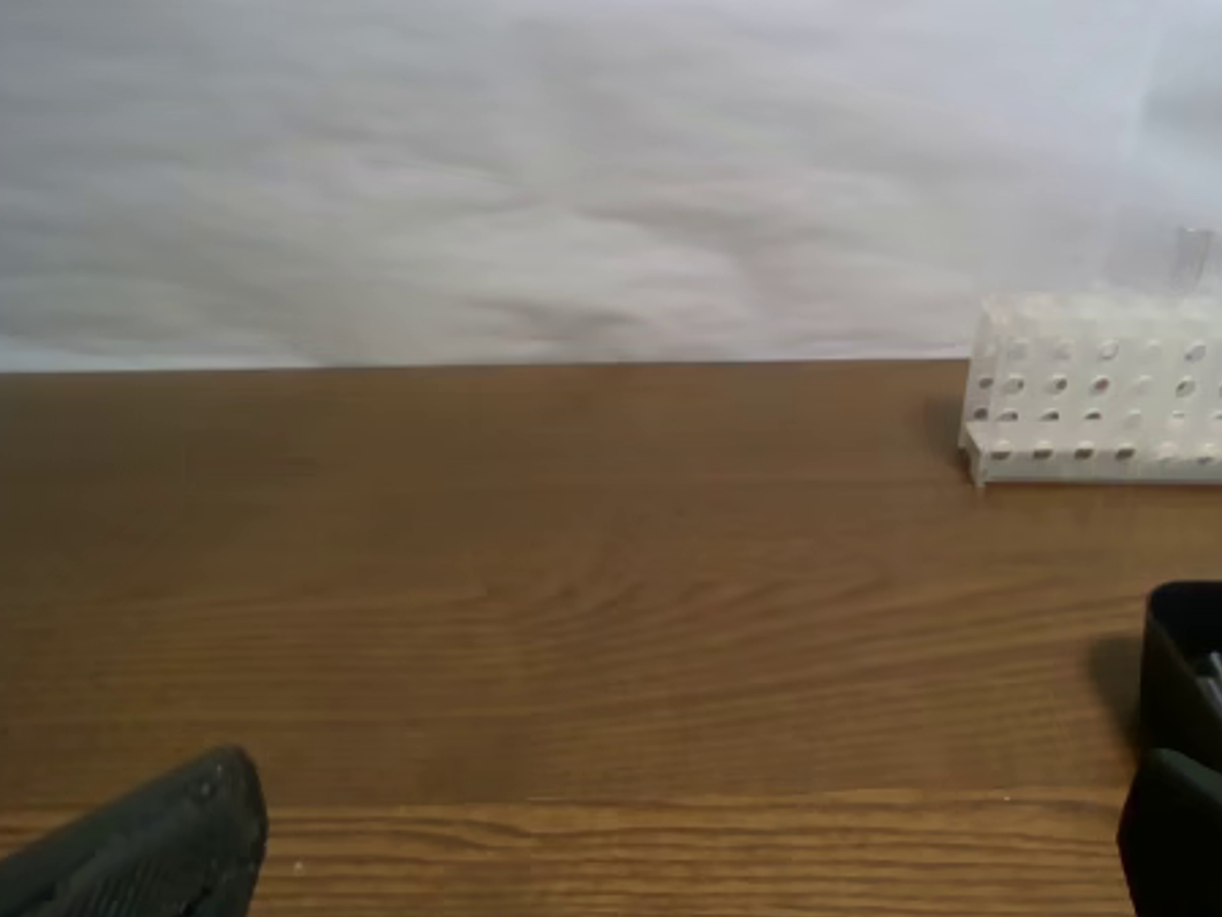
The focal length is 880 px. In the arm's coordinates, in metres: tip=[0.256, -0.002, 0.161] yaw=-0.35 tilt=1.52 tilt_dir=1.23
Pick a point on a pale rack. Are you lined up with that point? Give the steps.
Pale rack: pixel (1130, 390)
Going straight down, the gripper lands: below the image
Gap right in the image ≈ 0.215 m
Gap up in the image ≈ 0.354 m
Image right, in the arm's axes = (cos(yaw), sin(yaw)) = (cos(-0.35), sin(-0.35)) = (0.939, -0.343)
Image up, in the arm's axes = (-sin(yaw), cos(yaw)) = (0.343, 0.939)
Move = gap right × image right + gap up × image up = 0.215 × (0.939, -0.343) + 0.354 × (0.343, 0.939) = (0.323, 0.259) m
Target = tip + move = (0.256, -0.002) + (0.323, 0.259) = (0.579, 0.257) m
Distance to move = √(0.323² + 0.259²) = 0.414 m
Lined up (within 0.02 m)? 0.414 ≥ 0.02, so no
